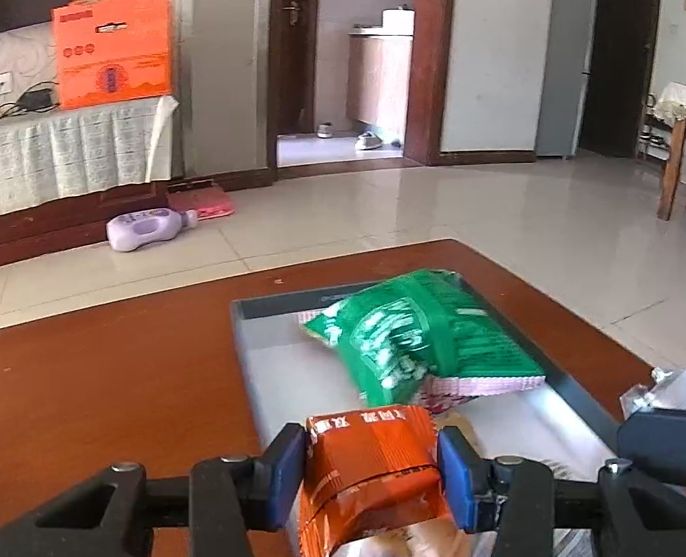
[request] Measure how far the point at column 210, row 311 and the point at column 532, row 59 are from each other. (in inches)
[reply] about 117.8 inches
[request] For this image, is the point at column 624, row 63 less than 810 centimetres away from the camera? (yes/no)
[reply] yes
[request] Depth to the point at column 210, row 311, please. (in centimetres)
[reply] about 38.9 centimetres
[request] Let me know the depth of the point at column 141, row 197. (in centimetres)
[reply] about 170.3 centimetres
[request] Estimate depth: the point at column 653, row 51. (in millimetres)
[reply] about 3257 millimetres
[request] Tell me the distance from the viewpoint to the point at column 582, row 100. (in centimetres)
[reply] about 303.7 centimetres
